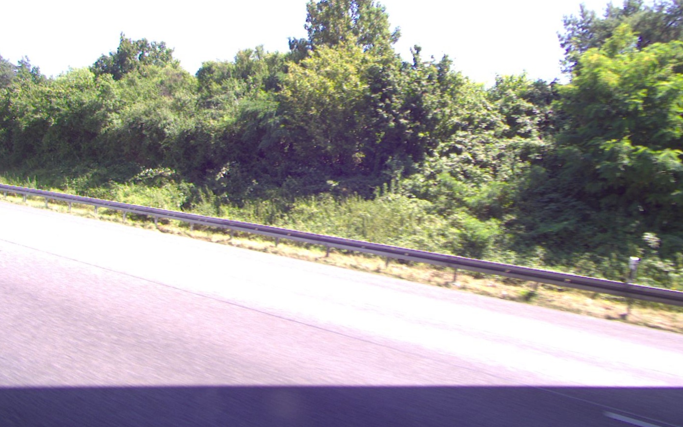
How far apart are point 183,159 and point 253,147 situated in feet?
13.3

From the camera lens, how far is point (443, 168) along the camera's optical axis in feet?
65.8

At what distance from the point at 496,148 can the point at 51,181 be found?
2458 centimetres

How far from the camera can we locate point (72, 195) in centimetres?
2106

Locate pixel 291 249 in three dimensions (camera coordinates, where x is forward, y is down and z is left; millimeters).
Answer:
(16129, 1153, 1694)

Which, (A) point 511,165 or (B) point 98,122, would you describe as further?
(B) point 98,122

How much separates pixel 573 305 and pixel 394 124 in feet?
34.5

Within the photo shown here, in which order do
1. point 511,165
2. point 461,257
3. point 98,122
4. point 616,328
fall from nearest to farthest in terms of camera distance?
point 616,328
point 461,257
point 511,165
point 98,122

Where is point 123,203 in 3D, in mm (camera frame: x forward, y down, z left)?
(22992, -474, 10562)

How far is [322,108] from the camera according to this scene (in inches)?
862

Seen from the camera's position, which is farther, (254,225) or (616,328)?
(254,225)

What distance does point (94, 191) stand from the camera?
24745 millimetres

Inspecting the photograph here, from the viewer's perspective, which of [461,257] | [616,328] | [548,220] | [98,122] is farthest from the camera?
[98,122]

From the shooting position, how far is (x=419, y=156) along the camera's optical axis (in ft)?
73.7

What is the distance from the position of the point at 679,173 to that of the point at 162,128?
23473mm

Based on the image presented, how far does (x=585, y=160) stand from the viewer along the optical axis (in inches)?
632

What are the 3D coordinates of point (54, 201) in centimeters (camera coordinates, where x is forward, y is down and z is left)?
(2501, -61, 1518)

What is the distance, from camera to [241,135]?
24626mm

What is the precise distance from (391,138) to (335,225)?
5.47 metres

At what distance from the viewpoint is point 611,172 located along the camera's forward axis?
14900 millimetres

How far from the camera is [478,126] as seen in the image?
2329cm

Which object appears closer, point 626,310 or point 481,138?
point 626,310

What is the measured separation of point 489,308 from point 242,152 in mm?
17324
